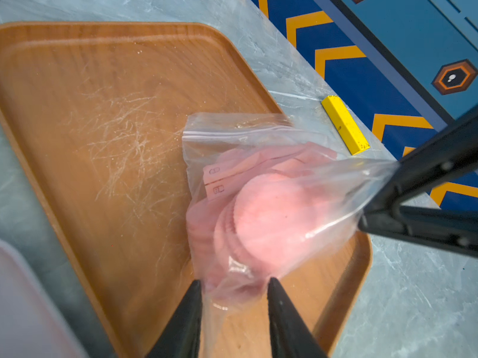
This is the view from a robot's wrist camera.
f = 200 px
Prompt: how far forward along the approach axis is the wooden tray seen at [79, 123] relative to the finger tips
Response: 82 mm

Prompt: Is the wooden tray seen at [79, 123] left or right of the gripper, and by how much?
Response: 112 mm to the left

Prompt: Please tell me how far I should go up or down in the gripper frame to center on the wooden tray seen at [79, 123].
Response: 54 mm up

